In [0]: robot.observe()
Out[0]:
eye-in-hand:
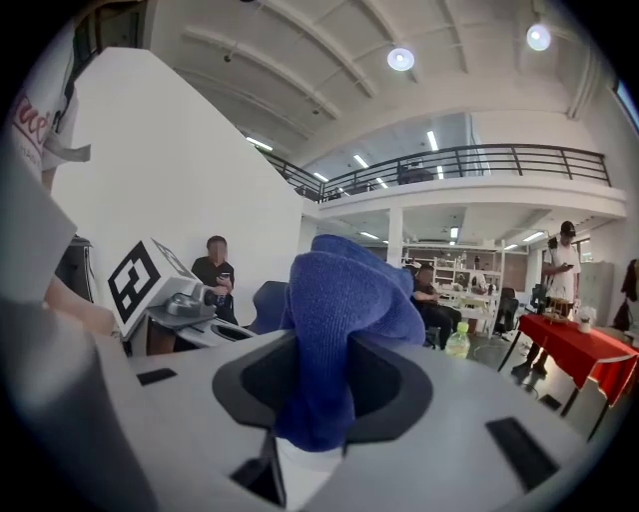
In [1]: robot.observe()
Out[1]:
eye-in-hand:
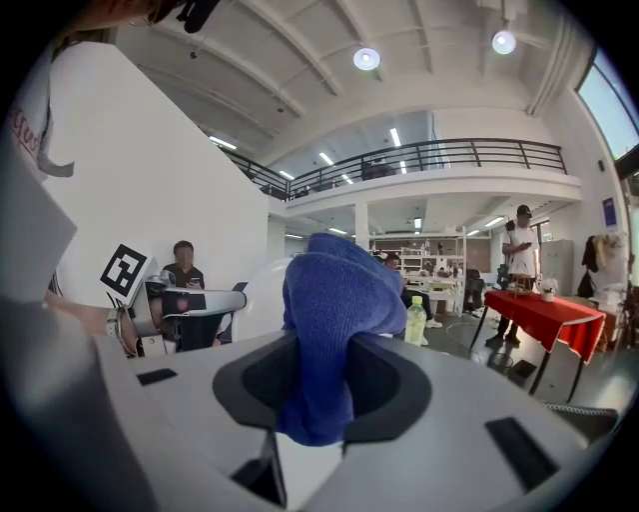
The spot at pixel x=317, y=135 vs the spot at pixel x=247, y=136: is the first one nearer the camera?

Yes.

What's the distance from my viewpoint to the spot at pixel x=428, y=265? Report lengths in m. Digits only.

5.98

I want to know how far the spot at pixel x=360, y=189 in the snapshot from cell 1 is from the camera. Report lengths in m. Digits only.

3.16

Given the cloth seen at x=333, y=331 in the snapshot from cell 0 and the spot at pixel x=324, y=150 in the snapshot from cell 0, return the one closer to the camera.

cloth seen at x=333, y=331 in the snapshot from cell 0

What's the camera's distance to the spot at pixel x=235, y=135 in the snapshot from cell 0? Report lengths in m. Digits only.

1.46

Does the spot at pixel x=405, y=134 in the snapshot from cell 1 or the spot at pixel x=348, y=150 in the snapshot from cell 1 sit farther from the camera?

spot at pixel x=348, y=150 in the snapshot from cell 1

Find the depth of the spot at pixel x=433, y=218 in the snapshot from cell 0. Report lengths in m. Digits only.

3.45

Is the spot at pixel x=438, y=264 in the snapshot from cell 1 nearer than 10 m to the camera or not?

Yes.

